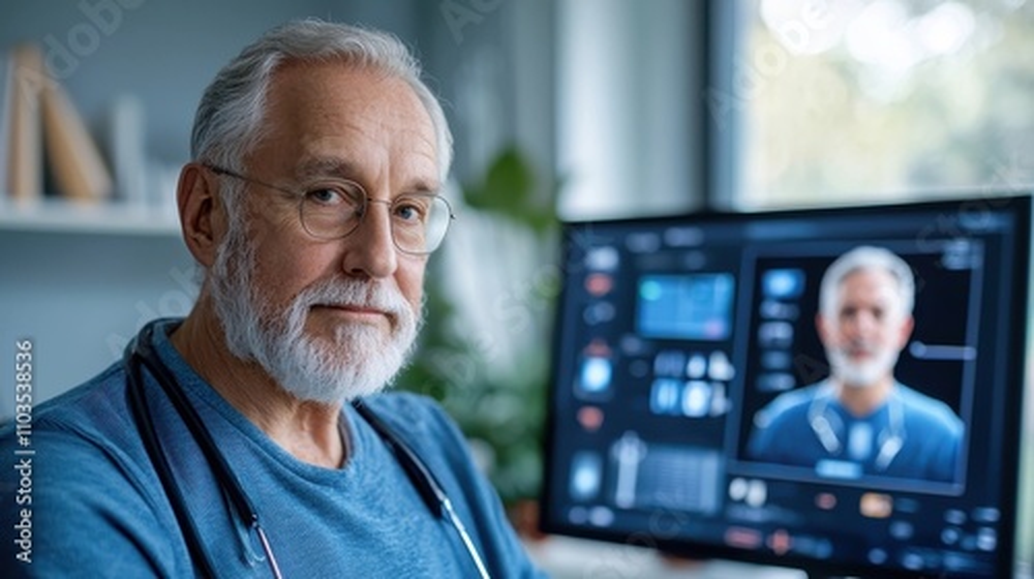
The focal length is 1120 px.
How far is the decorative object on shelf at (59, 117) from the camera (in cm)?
204.9
